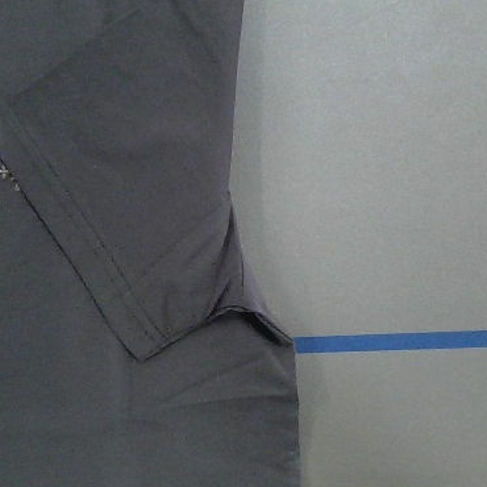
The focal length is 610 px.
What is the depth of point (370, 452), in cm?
36.1
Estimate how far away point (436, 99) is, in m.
0.353
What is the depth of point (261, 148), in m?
0.361
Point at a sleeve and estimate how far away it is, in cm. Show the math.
Position in the image: (113, 144)
Endpoints: (108, 24), (151, 356)
Apparent size = √((151 - 108)² + (356 - 24)²) = 335 px
Actual size ≈ 19.8 cm
Distance from the camera = focal length × actual size / apparent size = 610 × 19.8 / 335 = 36.1 cm
